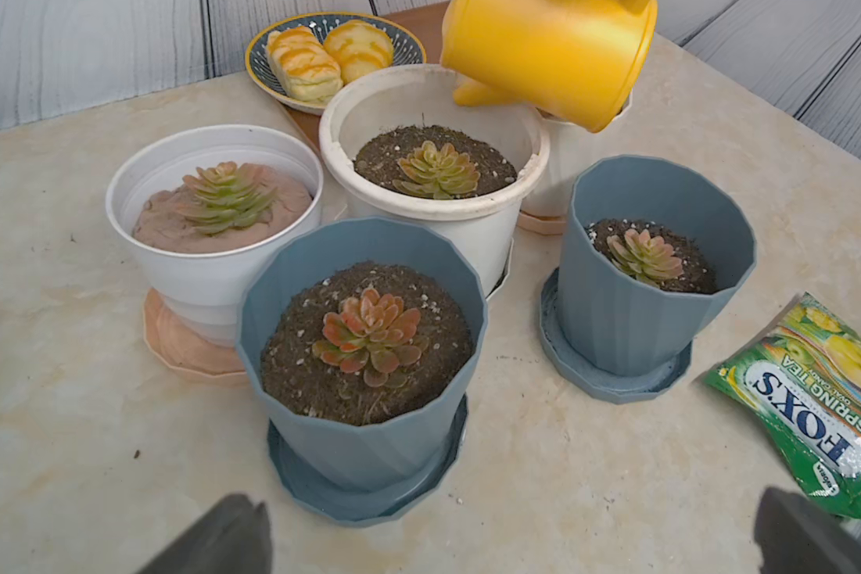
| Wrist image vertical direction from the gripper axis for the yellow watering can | Up. |
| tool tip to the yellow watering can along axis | 10.5 inches. |
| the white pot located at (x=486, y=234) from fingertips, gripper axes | Left 0.3 inches, down 3.6 inches, forward 10.0 inches. |
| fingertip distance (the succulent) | 11.8 inches. |
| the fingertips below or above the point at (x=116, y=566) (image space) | Above. |
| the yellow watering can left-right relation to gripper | Right. |
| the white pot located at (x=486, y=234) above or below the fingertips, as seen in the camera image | Above. |
